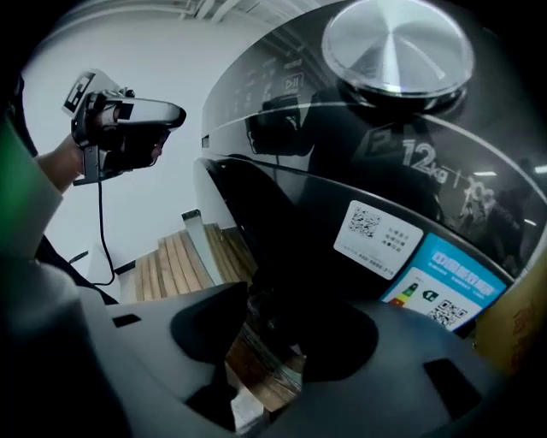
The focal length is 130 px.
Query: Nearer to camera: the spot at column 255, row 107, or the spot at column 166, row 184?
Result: spot at column 255, row 107
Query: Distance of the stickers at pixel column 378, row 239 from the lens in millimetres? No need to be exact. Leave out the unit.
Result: 55
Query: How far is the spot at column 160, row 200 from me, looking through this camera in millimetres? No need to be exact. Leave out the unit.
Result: 1015
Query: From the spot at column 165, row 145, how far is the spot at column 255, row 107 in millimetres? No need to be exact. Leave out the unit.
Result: 1378
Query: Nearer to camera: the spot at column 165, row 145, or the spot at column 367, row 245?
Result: spot at column 367, row 245
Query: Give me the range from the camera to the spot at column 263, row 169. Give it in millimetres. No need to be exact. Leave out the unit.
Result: 108
